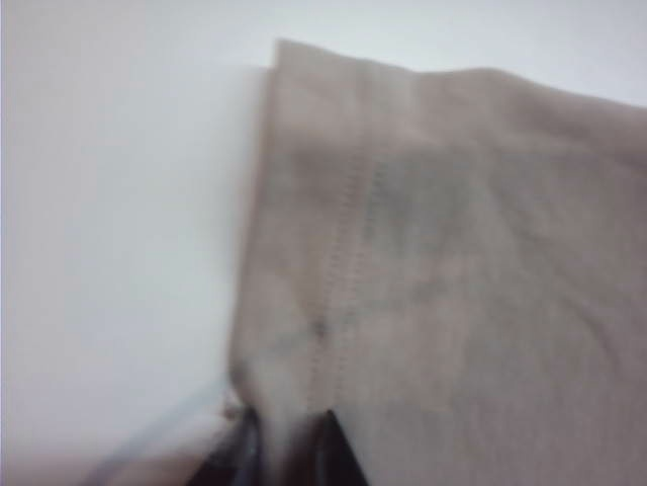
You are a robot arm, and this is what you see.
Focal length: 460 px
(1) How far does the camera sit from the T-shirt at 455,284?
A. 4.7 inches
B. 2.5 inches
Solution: A. 4.7 inches
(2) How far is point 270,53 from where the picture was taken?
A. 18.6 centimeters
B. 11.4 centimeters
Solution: B. 11.4 centimeters
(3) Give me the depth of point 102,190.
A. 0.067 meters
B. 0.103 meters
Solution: B. 0.103 meters
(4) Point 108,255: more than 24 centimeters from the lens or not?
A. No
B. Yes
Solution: A. No
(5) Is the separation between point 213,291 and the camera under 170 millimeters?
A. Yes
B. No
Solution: A. Yes
